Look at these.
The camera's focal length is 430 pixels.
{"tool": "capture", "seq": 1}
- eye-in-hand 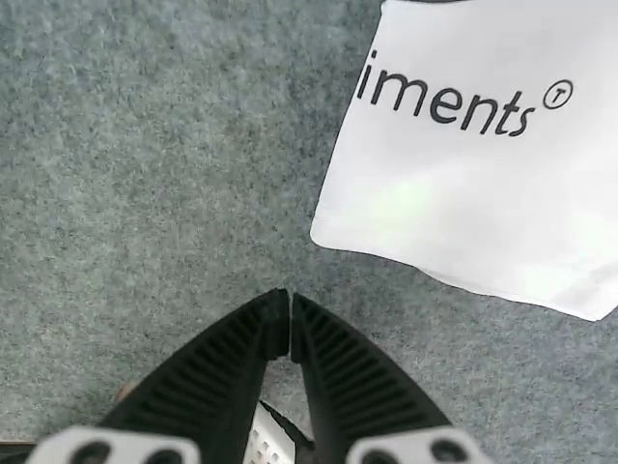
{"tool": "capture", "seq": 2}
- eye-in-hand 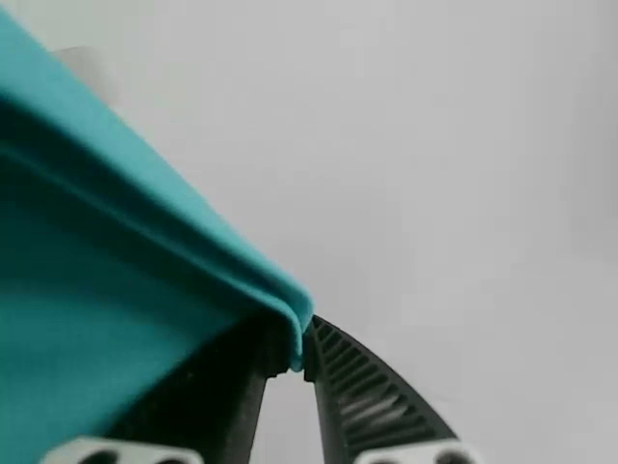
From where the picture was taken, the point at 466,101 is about 0.346 meters away.
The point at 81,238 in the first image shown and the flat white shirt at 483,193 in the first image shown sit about 0.198 meters from each other.
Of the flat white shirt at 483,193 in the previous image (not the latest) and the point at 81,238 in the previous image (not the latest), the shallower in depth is the flat white shirt at 483,193 in the previous image (not the latest).
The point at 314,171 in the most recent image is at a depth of 0.327 meters.
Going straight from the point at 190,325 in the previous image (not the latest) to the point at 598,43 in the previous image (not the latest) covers 0.228 meters.
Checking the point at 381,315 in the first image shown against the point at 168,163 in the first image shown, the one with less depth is the point at 168,163 in the first image shown.
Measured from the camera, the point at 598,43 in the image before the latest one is 0.155 meters away.
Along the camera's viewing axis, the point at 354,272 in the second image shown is 0.348 meters out.
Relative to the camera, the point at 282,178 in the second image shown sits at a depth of 0.325 meters.
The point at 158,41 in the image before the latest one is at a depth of 0.191 meters.
